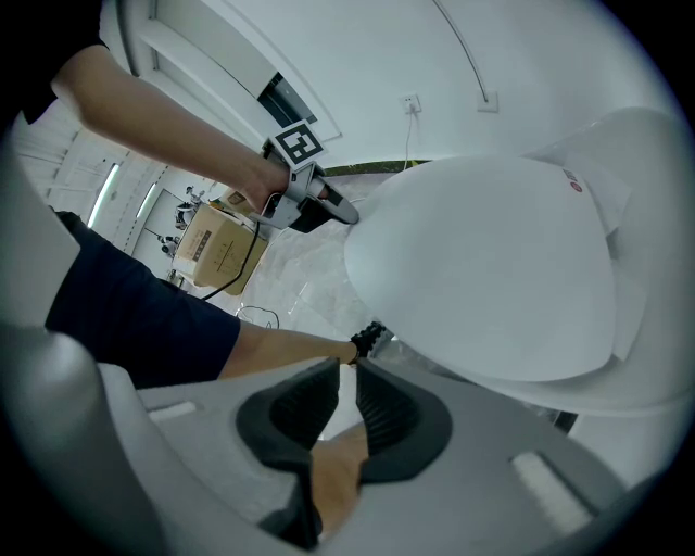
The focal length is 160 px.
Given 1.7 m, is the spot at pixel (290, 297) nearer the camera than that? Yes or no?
yes
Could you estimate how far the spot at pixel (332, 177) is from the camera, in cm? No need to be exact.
The depth is 140 cm.
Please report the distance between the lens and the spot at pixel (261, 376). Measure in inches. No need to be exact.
About 3 in.
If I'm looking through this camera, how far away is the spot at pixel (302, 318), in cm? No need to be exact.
It's about 92 cm away.
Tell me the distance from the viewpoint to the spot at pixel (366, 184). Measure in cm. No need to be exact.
112 cm.
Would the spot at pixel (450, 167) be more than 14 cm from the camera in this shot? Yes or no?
yes
